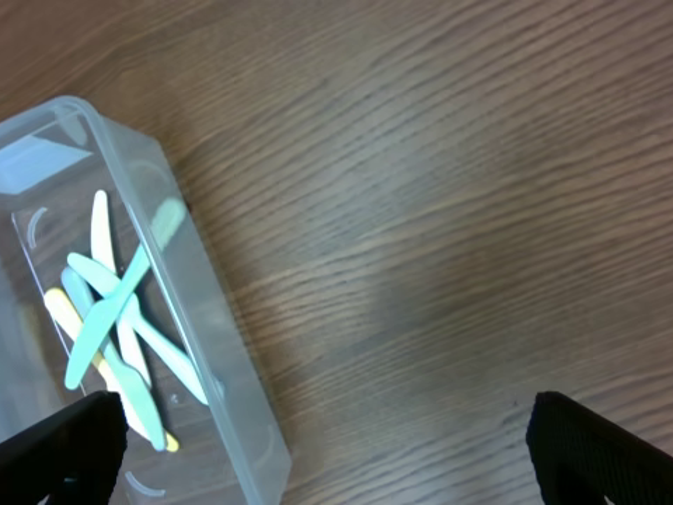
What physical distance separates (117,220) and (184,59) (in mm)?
143

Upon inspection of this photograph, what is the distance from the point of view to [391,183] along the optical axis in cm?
34.0

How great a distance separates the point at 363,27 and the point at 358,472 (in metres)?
0.342

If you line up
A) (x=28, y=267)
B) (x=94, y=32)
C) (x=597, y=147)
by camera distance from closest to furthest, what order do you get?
1. (x=597, y=147)
2. (x=94, y=32)
3. (x=28, y=267)

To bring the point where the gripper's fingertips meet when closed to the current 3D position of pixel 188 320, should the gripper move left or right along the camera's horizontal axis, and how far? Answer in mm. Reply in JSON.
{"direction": "left", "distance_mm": 88}

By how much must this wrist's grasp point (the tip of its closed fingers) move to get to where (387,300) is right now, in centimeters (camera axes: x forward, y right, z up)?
(25.3, 4.2, -0.2)

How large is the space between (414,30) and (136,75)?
223mm

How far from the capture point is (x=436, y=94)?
0.329 m

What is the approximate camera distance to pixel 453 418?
1.143 feet

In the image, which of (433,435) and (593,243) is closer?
(593,243)

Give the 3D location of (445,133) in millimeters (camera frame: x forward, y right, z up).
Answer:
(331, 78, 85)

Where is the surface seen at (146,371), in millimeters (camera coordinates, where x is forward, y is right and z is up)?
(376, -160, -100)

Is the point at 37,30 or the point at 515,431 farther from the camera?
the point at 37,30

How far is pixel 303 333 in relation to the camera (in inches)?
14.21

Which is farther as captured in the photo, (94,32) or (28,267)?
(28,267)

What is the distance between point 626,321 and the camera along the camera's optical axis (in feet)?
1.061

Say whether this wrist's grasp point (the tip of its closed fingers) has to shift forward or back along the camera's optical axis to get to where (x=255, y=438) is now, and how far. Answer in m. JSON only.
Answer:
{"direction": "forward", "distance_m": 0.215}

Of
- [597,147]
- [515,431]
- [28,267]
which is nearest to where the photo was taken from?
[597,147]

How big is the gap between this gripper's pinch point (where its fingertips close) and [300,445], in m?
0.302

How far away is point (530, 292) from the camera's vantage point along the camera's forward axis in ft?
1.087

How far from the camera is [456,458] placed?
0.351 metres

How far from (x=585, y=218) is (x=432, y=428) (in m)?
0.190

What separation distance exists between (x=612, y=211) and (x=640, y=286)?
0.056 meters

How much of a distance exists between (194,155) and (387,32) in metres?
0.175

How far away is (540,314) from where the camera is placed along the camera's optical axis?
1.088ft

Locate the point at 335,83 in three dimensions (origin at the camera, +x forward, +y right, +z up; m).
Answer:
(0.340, -0.001, 0.126)

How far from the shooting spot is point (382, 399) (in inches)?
14.01
